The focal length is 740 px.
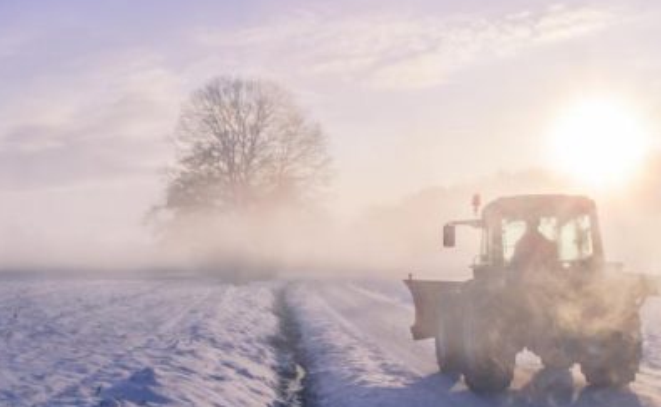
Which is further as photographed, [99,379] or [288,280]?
[288,280]

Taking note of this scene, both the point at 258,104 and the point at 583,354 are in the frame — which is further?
the point at 258,104

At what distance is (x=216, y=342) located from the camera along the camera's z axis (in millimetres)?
14979

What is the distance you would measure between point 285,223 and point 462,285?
111 ft

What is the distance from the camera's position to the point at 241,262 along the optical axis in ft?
141

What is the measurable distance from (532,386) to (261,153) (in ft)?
117

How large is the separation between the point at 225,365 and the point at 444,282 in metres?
3.98

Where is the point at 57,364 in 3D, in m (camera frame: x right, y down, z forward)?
(-4.42, 2.60, 12.30)

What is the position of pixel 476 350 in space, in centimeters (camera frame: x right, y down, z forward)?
(205, 206, 1031)

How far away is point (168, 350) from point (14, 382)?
3.09 m

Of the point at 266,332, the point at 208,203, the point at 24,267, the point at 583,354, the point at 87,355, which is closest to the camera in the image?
the point at 583,354

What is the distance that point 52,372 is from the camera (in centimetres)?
1151

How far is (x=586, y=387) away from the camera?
35.1 ft

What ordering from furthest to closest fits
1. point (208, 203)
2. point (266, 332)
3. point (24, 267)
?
point (24, 267)
point (208, 203)
point (266, 332)

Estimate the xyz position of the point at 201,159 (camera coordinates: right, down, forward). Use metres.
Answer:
(-7.65, -2.60, 44.30)

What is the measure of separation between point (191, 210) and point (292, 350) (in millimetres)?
29206

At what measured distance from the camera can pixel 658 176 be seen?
61596 mm

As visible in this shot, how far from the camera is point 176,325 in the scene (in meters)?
18.0

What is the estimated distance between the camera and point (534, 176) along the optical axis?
7811 cm

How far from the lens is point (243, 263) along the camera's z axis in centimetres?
4294

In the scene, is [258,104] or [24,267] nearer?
[258,104]

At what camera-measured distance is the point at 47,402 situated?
30.4ft

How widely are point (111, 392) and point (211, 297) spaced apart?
59.9ft
